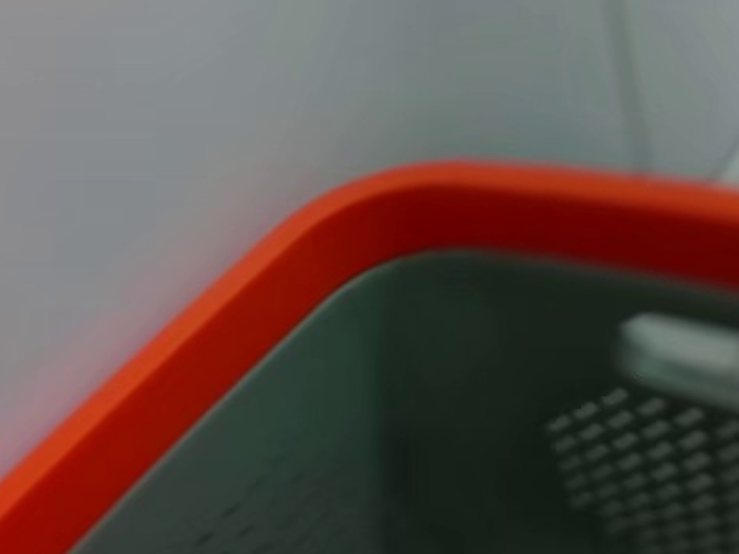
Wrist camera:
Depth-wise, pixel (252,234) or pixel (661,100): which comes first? pixel (252,234)
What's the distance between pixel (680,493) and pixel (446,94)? 14 centimetres
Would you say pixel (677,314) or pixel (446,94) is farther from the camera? pixel (446,94)
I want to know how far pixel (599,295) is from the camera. 24 centimetres
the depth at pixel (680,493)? 28 centimetres
